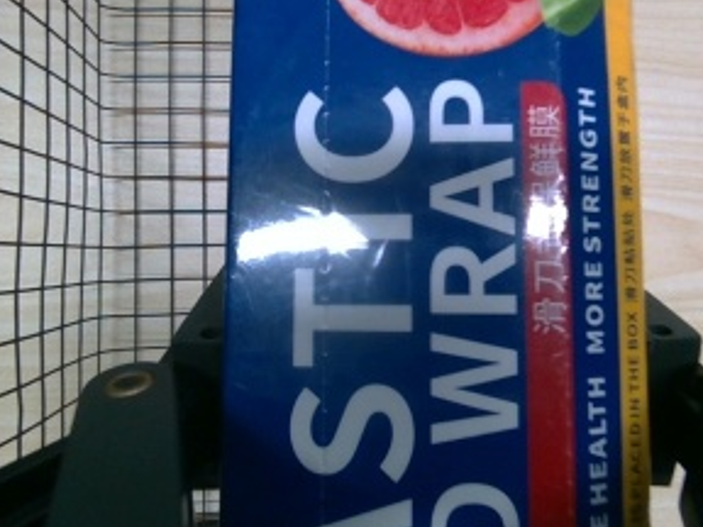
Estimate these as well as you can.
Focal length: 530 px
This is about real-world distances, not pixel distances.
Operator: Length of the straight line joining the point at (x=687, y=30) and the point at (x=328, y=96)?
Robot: approx 223 millimeters
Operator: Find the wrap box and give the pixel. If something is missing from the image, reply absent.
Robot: (x=418, y=262)
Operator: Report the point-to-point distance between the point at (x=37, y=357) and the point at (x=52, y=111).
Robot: I'd say 93 millimeters.
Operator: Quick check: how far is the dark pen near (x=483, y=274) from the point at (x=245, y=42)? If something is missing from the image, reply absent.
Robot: absent
